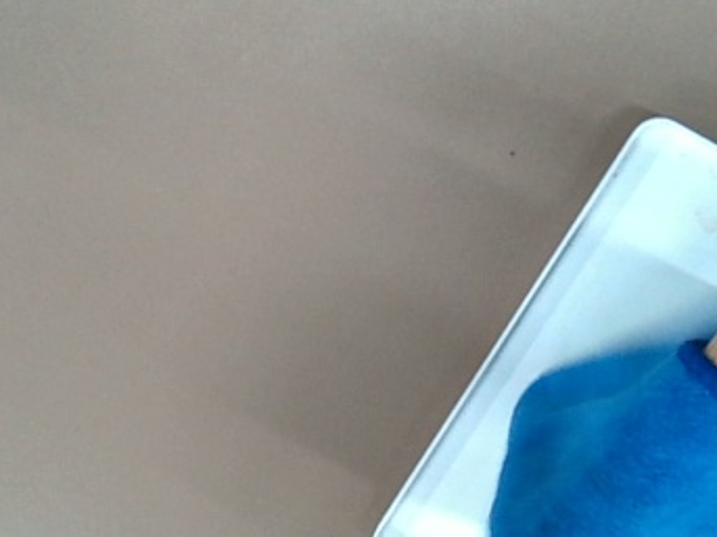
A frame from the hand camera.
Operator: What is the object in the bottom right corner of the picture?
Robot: It is a soft, fuzzy blue cloth that looks like a towel.
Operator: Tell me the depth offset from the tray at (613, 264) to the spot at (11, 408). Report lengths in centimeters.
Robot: 9.2
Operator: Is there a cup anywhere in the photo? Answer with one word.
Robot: No
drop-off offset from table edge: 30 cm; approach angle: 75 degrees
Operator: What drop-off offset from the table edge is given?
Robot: The drop-off offset from the table edge is 30 cm.
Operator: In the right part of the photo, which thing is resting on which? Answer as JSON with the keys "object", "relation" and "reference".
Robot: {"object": "blue cloth", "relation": "on", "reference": "white tray-like object"}
